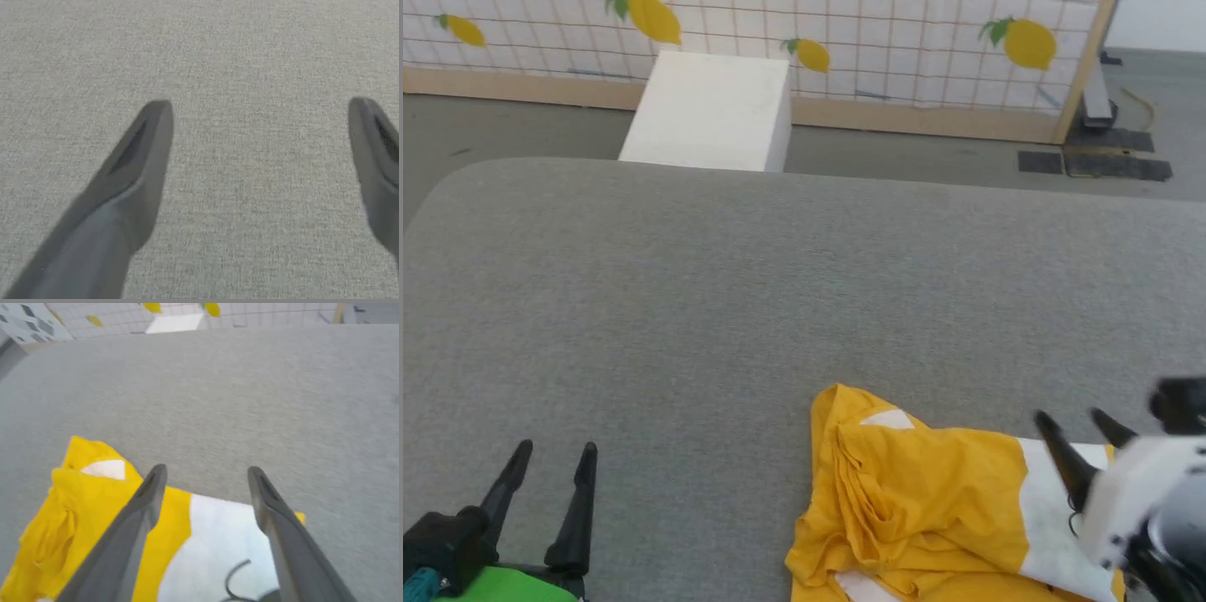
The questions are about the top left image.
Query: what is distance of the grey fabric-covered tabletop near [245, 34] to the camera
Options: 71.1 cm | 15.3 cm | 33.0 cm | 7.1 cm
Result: 33.0 cm
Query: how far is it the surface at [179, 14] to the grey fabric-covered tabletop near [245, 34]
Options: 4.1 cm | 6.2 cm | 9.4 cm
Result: 6.2 cm
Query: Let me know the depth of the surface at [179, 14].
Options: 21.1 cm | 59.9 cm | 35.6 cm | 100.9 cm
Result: 35.6 cm
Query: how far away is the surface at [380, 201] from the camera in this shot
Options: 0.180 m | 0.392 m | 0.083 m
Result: 0.083 m
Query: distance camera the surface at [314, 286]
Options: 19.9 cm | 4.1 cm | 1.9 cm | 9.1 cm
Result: 19.9 cm
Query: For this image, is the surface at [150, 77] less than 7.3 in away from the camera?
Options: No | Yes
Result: No
